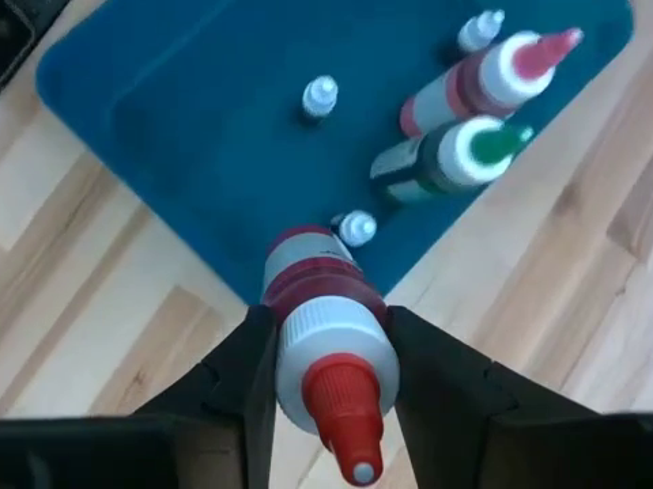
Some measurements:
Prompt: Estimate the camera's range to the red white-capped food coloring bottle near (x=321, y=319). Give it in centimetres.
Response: Around 9.3cm.

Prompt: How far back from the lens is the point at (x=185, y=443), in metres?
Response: 0.038m from the camera.

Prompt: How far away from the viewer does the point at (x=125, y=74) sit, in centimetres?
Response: Somewhere near 24.6cm.

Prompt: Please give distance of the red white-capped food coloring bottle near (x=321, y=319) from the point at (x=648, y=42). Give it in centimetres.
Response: 37.7cm or so.

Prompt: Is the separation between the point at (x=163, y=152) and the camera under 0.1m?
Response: No

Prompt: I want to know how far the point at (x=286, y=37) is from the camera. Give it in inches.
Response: 10.9in, roughly.

